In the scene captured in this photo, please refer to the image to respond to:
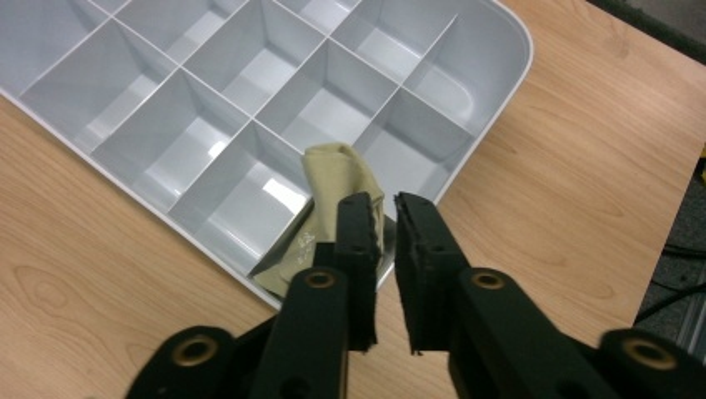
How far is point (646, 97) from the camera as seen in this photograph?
31.9cm

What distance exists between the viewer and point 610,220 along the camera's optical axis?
0.286 m

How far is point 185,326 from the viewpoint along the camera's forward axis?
248mm

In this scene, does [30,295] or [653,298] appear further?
[653,298]

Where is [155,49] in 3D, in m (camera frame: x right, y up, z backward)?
(-0.130, 0.100, -0.238)

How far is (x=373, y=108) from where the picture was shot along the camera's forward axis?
0.940 feet

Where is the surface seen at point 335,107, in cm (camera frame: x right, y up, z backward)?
(-1.4, 7.5, -29.4)

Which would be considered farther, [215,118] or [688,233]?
[688,233]

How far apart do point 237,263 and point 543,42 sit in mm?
325

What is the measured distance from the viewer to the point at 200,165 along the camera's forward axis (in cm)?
27.4

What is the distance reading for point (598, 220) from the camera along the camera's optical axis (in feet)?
0.937

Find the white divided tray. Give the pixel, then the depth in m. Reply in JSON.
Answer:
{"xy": [507, 50], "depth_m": 0.252}

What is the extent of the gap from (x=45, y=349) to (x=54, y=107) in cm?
16.4

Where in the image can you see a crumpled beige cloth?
[333, 178]

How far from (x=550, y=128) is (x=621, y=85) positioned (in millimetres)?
86

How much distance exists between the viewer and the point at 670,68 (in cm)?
32.8

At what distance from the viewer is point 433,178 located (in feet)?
0.915

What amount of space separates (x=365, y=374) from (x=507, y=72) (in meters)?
0.235

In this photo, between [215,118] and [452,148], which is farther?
[215,118]
